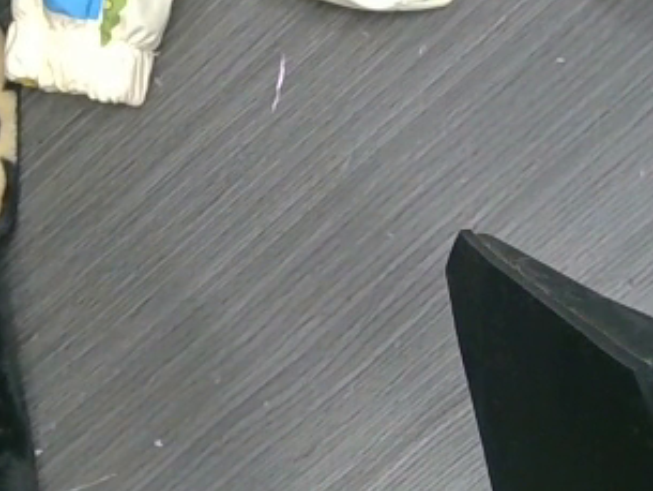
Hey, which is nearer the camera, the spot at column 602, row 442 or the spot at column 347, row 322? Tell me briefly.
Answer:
Going with the spot at column 602, row 442.
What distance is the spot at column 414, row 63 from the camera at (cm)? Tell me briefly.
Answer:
Roughly 34.9 centimetres.
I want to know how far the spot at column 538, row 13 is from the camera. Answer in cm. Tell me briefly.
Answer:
About 34.3 centimetres.
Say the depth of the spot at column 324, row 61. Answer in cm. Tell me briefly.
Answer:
I'd say 35.6 centimetres.
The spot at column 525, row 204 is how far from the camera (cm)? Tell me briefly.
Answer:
About 33.8 centimetres from the camera.
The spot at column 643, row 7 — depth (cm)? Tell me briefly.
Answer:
Around 33.6 centimetres.
